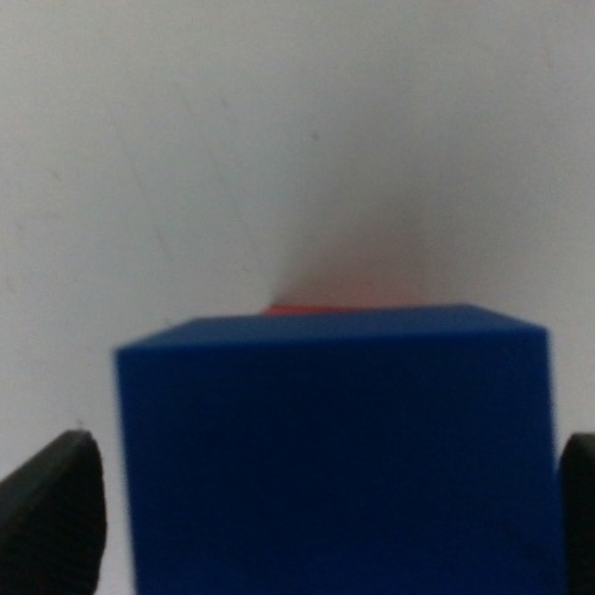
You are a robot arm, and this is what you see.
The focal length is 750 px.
Query: Move the jaws to point at the blue cube seen at (341, 447): how far each way? (Unit: mm) No need to be exact.
Result: 4mm to the right, 9mm up
Query: Depth to the blue cube seen at (341, 447), please. (Unit: mm) No need to be exact.
Result: 118mm
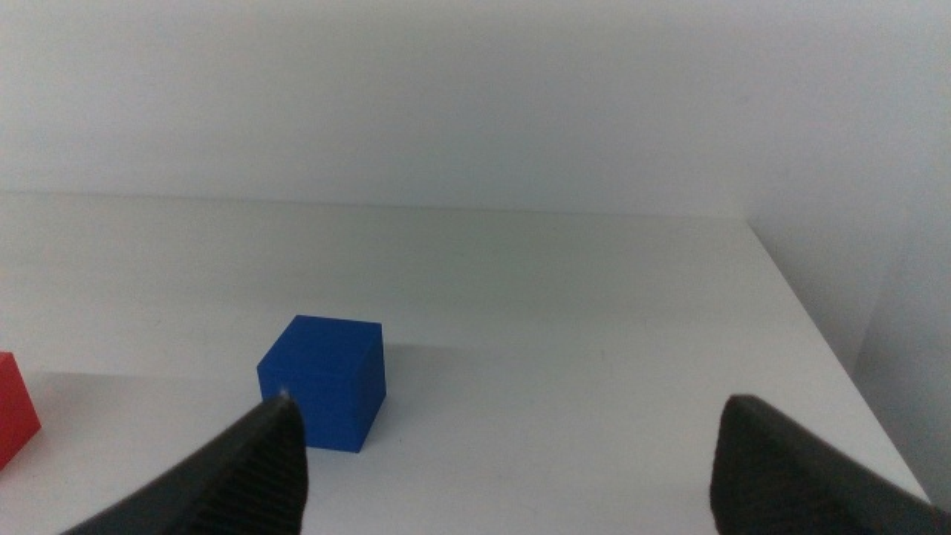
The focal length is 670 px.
Query: Depth to the blue cube, please. (Unit: mm) No need to be exact.
Result: 337mm
